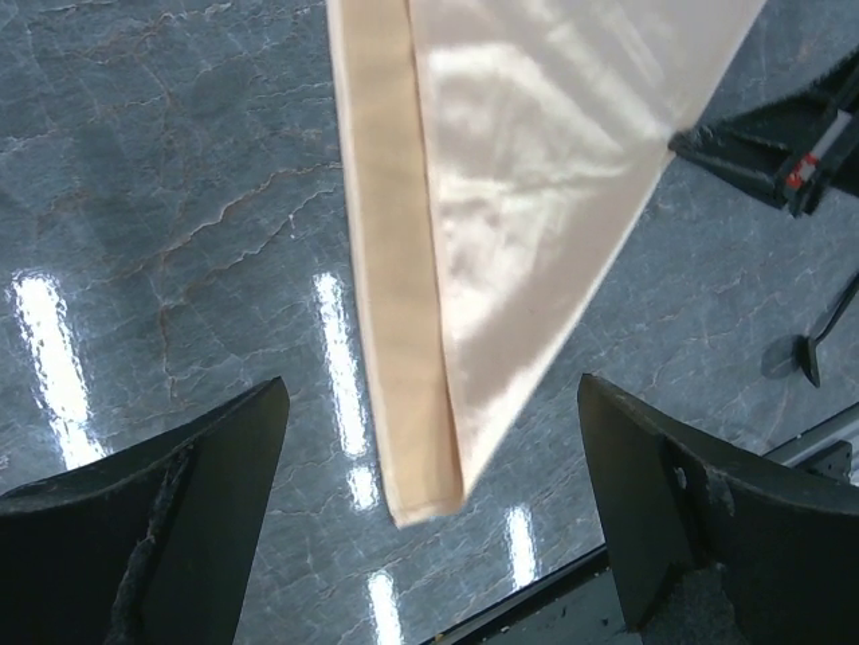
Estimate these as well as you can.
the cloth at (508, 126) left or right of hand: right
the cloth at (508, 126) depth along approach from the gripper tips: 0.21 meters
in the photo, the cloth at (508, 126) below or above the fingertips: above
